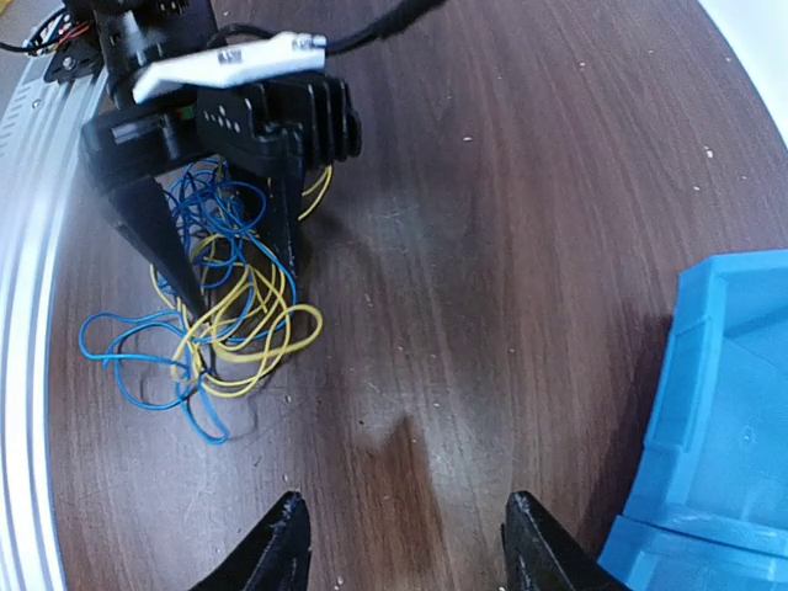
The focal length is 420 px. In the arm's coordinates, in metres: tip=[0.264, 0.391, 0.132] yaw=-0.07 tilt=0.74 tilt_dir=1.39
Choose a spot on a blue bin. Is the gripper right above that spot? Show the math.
Blue bin: pixel (712, 474)
Spot straight below the gripper: (383, 470)
Offset right in the image ≈ 0.224 m
Offset up in the image ≈ -0.031 m
Image right, in the arm's axes = (cos(yaw), sin(yaw)) = (cos(-0.07), sin(-0.07)) = (0.998, -0.070)
Image up, in the arm's axes = (-sin(yaw), cos(yaw)) = (0.070, 0.998)
Move = offset right * image right + offset up * image up = 0.224 * (0.998, -0.070) + (-0.031) * (0.070, 0.998) = (0.221, -0.047) m
Target = tip + move = (0.264, 0.391) + (0.221, -0.047) = (0.485, 0.344) m
Length of the move = sqrt(0.221^2 + (-0.047)^2) = 0.226 m
Lined up (within 0.02 m)? 0.226 >= 0.02, so no
